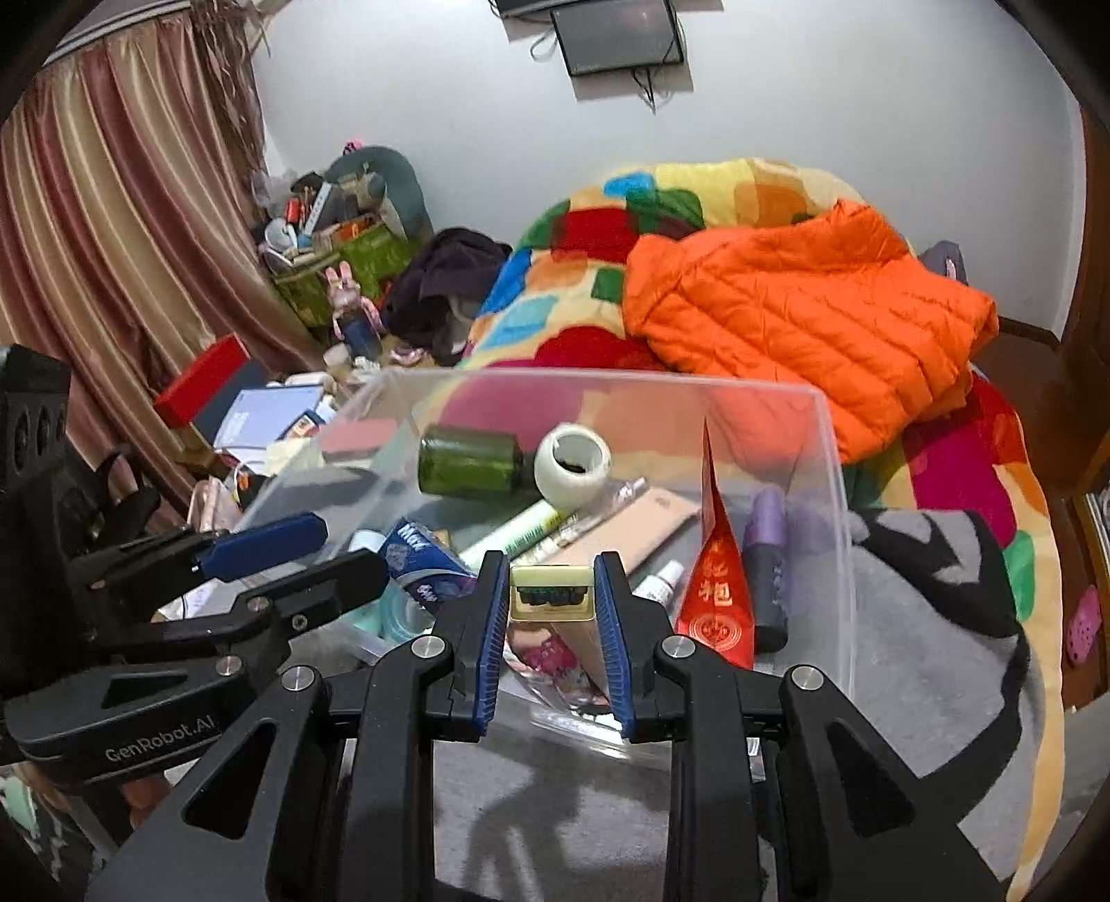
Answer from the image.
In reality, the white tape roll @ (572, 458) is 38 mm wide.
Depth comparison of the red packet @ (714, 615) and the orange jacket @ (826, 302): the farther is the orange jacket.
